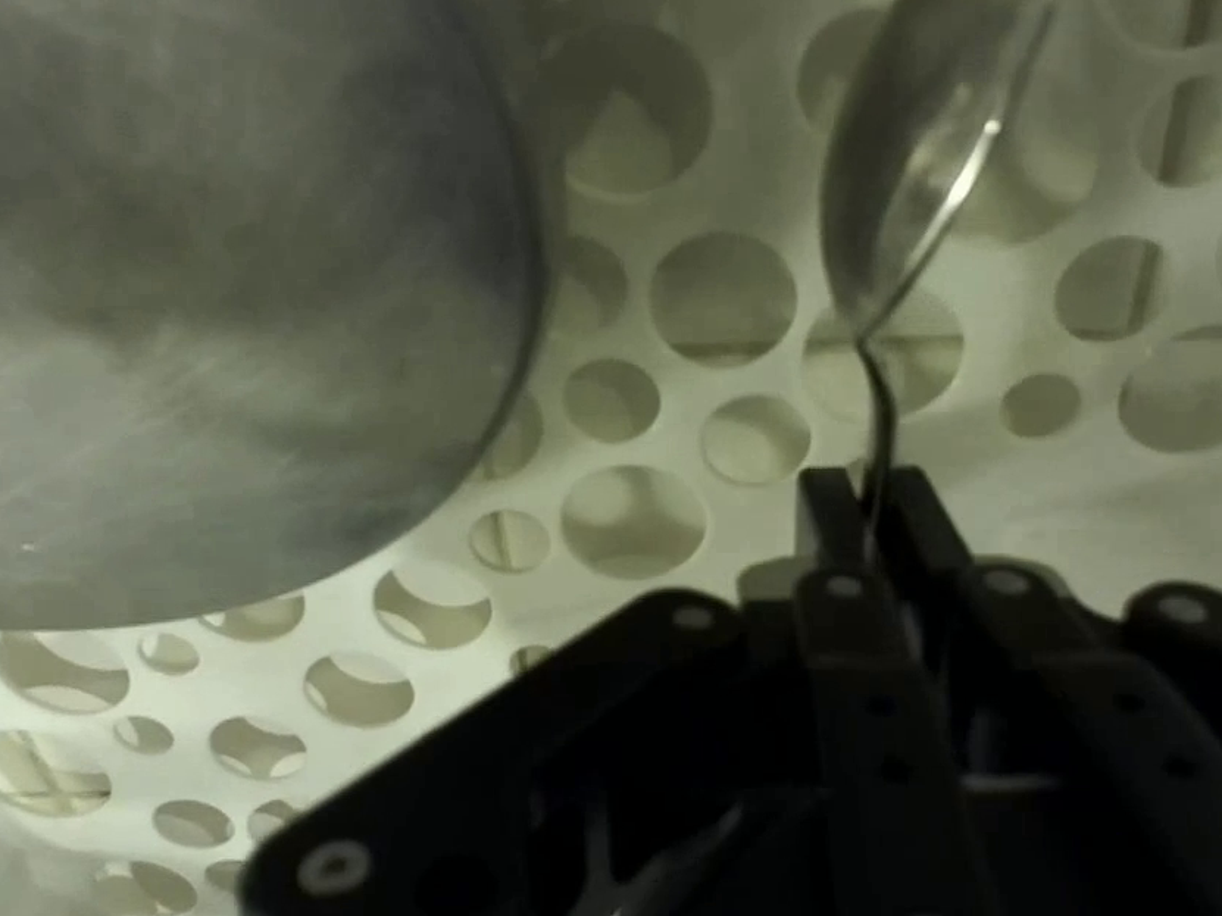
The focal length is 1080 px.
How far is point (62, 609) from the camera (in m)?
0.16
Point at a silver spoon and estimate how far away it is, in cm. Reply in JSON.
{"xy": [943, 112], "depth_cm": 14.0}
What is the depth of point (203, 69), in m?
0.10
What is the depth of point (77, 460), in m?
0.14
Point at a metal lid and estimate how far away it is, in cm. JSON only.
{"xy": [168, 310], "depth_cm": 12.3}
